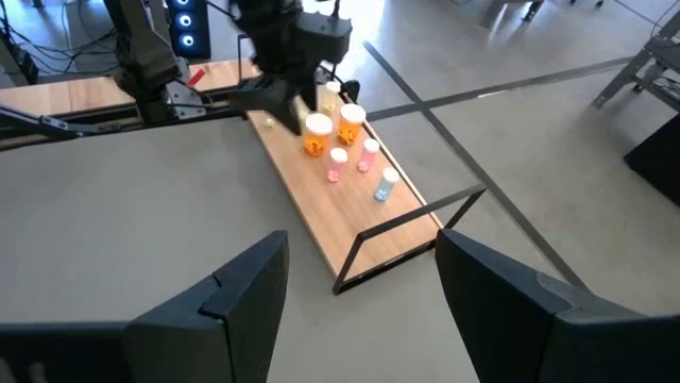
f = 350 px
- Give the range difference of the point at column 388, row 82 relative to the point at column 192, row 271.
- 1.83 m more distance.
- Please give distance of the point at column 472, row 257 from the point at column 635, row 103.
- Estimated: 3.50 m.
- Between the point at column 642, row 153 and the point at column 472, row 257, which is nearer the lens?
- The point at column 472, row 257, it seems.
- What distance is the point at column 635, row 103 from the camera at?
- That's 2.66 m.
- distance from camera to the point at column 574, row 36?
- It's roughly 3.21 m from the lens.
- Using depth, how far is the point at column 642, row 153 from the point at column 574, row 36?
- It's about 1.67 m.
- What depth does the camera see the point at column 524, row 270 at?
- Roughly 0.08 m.
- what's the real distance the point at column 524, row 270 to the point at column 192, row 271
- Straight line: 0.51 m.
